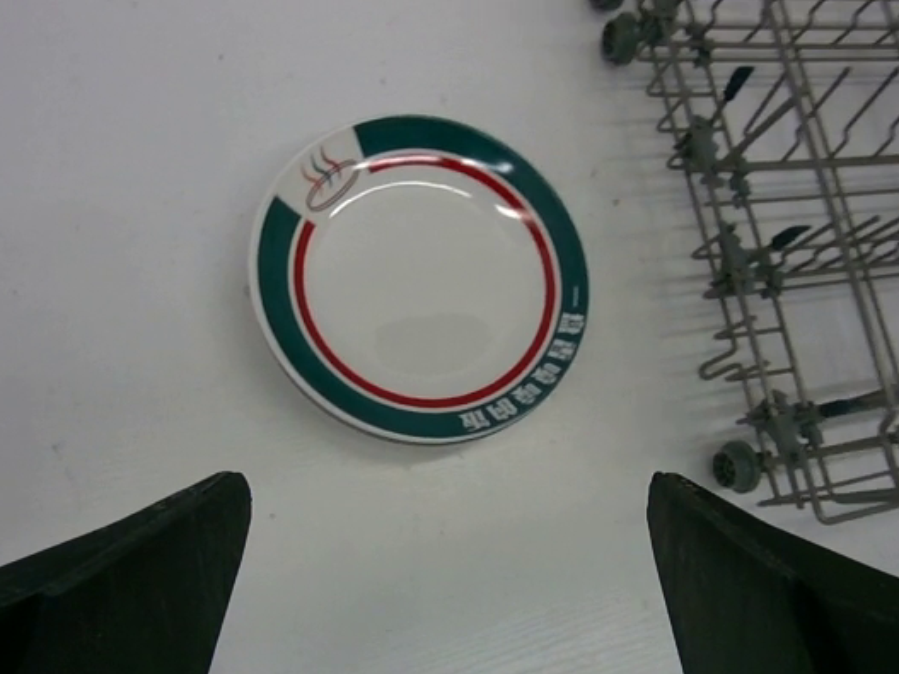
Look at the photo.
If the left and right halves of the photo were swapped, would the part of the dish rack @ (840, 123) end up in the right half?
no

If the camera had to face away from the dish rack @ (840, 123), which way would it rotate, left or right?
left

Which one is the better candidate to cover up the other by being placed over it, the plate @ (420, 280) or the small wheel @ (737, 471)?
the plate

Which one is the better candidate to be covered up by placing the other over it, the small wheel @ (737, 471) or the plate @ (420, 280)?
the small wheel

